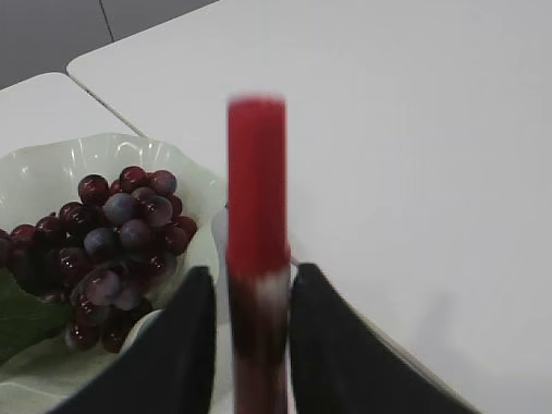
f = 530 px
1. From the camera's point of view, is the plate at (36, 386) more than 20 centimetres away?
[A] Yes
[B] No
A
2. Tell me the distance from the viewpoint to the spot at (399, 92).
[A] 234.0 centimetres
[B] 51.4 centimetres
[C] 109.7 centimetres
B
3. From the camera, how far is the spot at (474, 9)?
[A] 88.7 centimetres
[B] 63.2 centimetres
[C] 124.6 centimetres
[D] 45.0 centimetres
B
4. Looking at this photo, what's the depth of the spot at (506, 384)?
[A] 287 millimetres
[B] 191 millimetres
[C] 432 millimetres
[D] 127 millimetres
A
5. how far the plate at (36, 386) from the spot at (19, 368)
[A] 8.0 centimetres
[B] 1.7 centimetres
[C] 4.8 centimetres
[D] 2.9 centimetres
A
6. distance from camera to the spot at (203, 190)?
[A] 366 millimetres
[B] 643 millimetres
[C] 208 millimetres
A
